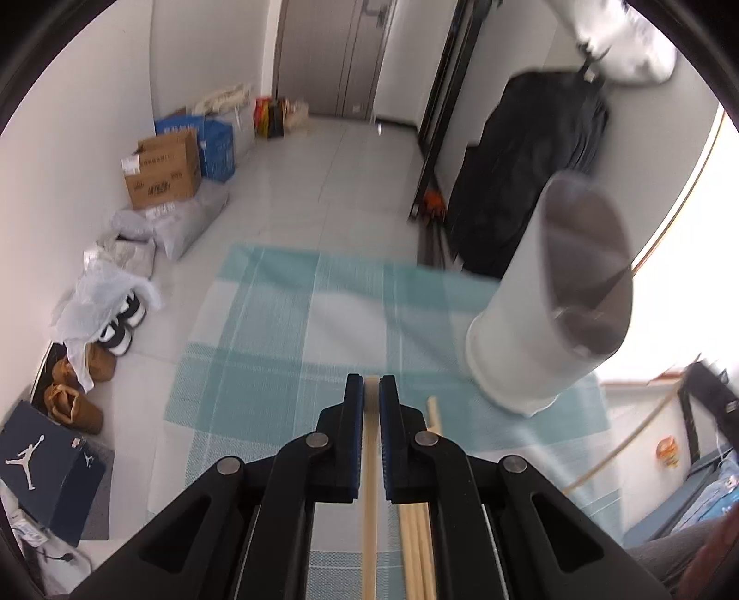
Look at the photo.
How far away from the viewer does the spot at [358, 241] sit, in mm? 976 mm
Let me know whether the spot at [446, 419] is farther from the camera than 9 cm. yes
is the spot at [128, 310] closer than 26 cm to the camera no
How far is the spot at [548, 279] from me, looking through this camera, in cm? 14.8 cm
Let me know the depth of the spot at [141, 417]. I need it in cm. 49.1 cm
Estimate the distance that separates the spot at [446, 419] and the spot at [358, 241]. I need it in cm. 84.1 cm
